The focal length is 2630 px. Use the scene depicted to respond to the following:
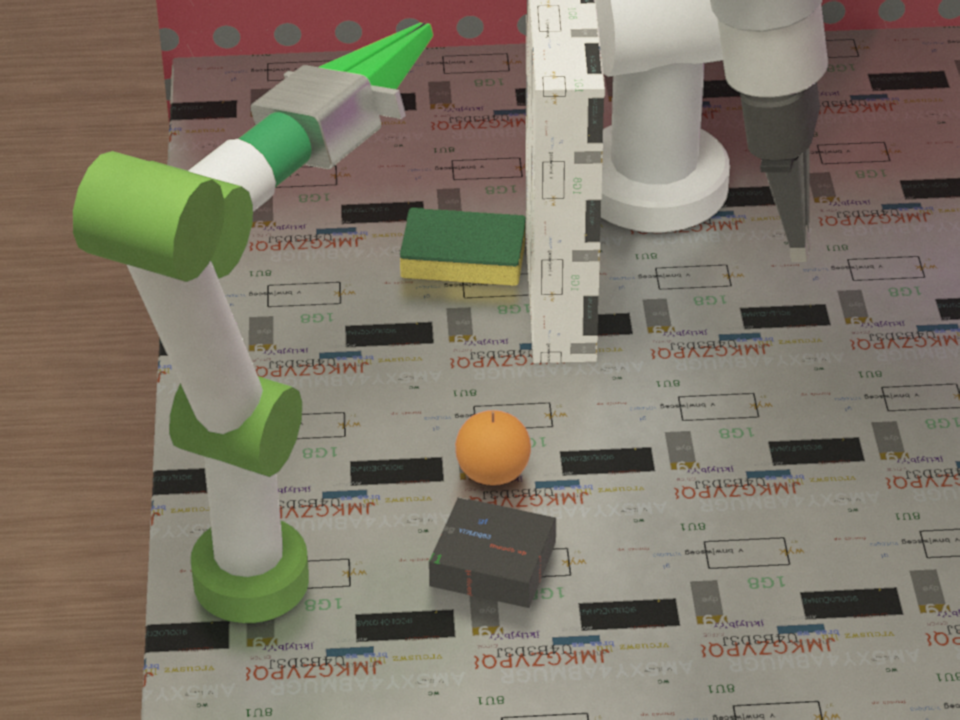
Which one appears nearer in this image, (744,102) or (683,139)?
(744,102)

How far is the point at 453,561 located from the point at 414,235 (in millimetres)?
405

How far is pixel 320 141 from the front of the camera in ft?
6.375

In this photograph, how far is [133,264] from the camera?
1.696 meters

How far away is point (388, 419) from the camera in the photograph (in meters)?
2.178

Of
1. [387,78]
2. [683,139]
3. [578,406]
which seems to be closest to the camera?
[387,78]

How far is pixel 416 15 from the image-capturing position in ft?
8.408

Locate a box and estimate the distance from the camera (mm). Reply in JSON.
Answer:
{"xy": [563, 177], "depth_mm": 2101}

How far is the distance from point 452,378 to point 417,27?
1.049ft

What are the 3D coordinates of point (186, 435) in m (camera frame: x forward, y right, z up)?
(1.905, -0.213, -0.055)

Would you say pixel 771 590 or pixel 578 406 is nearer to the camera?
pixel 771 590

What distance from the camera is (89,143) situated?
3.935 metres

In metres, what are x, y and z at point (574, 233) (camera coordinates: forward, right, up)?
(2.139, 0.077, 0.103)

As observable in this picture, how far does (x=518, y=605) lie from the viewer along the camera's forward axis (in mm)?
2015

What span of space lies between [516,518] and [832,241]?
1.565ft

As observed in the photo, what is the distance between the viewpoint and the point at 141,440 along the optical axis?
11.287 feet

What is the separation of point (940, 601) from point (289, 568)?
49.9cm

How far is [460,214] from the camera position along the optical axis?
2.340m
